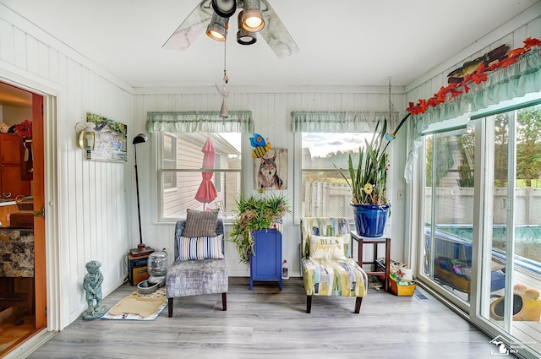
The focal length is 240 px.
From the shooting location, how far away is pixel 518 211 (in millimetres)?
1917

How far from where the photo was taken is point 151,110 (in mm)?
3312

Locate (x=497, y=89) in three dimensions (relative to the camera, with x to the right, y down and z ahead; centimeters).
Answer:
(178, -70, 187)

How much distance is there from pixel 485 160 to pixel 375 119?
4.38ft

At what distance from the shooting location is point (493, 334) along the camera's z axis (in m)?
2.04

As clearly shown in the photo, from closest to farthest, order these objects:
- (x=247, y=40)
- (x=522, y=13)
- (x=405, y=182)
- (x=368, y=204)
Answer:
(x=247, y=40) → (x=522, y=13) → (x=368, y=204) → (x=405, y=182)

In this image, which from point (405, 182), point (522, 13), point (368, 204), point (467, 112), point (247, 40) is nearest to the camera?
point (247, 40)

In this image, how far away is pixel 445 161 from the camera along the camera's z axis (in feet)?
8.91

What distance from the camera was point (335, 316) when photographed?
2.38 m

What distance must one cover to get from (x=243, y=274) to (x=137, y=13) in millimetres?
3036

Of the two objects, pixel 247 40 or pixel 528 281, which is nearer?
pixel 247 40

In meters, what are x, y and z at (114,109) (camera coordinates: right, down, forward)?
(-1.93, -0.87, 2.95)

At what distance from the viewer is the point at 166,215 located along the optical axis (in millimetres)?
3377

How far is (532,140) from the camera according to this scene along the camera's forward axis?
1834mm

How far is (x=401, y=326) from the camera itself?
2225mm

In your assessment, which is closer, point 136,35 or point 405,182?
point 136,35

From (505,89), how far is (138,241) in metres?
4.26

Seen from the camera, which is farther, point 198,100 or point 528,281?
point 198,100

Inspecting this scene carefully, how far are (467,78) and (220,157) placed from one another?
2.81m

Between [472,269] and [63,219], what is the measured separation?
3.85 meters

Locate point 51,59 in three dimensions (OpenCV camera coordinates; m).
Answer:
(-1.94, -1.06, 2.11)

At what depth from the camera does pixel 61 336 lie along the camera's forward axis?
209 cm

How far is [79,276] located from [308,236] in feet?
8.09
